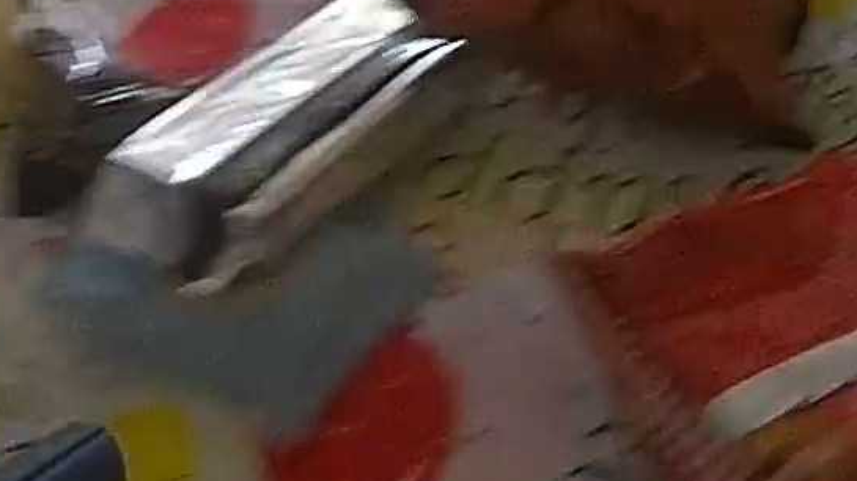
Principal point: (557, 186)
Where is the long silver packet located with respect to the camera? Answer as x, y, z in centimeters, with axes x right, y up, z backward. -4.7, 1.2, -27.7
